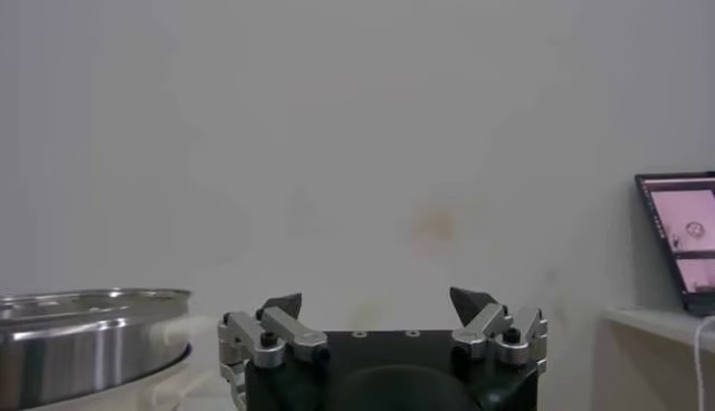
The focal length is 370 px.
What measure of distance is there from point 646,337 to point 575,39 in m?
0.583

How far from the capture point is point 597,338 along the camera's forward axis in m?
0.668

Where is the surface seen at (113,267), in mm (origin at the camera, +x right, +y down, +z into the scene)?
(-508, 113, 750)

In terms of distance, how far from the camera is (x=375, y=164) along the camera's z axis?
0.735 metres

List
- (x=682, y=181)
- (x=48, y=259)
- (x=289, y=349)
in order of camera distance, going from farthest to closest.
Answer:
1. (x=48, y=259)
2. (x=682, y=181)
3. (x=289, y=349)

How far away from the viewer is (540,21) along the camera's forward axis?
0.738 m

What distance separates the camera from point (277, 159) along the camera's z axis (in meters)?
0.753

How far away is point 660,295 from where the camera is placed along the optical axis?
670 millimetres

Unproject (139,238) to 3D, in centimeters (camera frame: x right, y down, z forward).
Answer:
(-45.7, 5.3, 75.5)

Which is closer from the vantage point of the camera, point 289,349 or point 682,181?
point 289,349

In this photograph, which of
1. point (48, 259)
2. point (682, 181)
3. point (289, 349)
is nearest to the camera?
point (289, 349)

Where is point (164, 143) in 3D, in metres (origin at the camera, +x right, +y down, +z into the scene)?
(-0.414, -0.146, 0.776)

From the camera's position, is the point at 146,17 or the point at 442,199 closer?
the point at 442,199

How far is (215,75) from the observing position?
77.5cm

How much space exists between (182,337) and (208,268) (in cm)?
36.9

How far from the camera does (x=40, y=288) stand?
2.464 ft

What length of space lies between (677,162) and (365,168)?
0.600m

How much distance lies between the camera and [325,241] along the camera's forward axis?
2.382 feet

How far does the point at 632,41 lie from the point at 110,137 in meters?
1.094

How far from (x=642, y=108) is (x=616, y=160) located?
11.6 cm

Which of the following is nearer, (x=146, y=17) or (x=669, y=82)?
(x=669, y=82)

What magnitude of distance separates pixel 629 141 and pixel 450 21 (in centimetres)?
42.3

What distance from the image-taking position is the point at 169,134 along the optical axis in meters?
0.775
